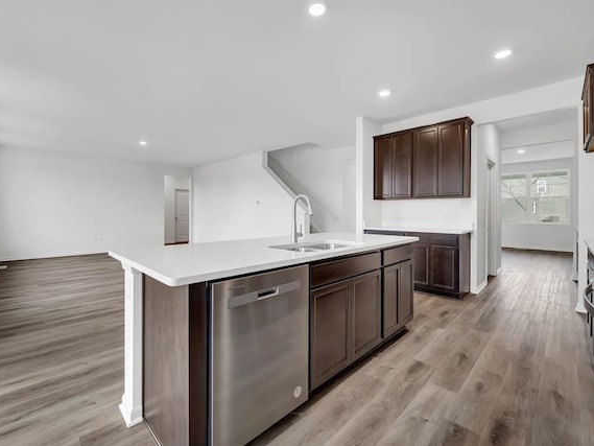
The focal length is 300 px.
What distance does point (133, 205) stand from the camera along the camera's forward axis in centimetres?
828

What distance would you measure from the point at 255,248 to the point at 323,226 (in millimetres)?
5350

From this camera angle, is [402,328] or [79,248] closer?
[402,328]

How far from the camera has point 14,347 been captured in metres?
2.39

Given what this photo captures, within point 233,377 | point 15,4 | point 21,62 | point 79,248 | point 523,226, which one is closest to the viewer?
point 233,377

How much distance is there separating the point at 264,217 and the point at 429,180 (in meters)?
3.95

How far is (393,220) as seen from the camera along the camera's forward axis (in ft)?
16.2

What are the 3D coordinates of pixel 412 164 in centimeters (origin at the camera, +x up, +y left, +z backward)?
(86, -170, -440)

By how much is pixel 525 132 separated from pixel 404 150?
2670mm

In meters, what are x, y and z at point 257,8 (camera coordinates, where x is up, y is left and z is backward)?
(1.50, 0.28, -2.07)

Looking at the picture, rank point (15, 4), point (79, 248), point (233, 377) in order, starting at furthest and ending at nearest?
point (79, 248) > point (15, 4) > point (233, 377)

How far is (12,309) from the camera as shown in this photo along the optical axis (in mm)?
3259

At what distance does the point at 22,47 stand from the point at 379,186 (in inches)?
174

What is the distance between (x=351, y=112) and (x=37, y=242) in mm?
7636

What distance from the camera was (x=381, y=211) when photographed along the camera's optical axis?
5.02 meters

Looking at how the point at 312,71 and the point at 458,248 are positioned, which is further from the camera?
the point at 458,248

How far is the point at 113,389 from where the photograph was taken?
1879 millimetres

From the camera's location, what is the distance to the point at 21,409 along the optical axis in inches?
65.0

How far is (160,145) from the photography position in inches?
253

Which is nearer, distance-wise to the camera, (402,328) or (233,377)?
(233,377)

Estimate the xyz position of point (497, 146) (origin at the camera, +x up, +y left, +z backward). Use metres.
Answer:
(1.33, -3.49, -5.27)

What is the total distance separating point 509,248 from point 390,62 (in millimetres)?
8381

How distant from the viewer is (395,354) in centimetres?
236
